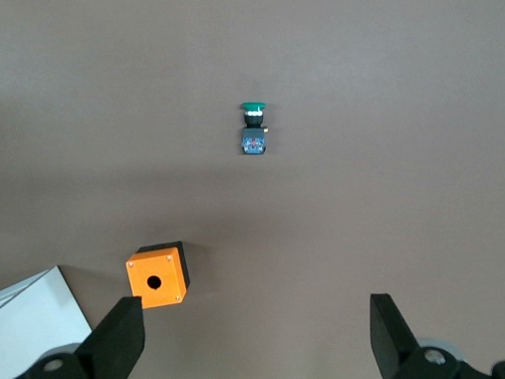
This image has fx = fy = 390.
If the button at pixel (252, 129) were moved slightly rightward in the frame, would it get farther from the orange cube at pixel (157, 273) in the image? yes
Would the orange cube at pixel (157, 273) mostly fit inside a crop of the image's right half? no
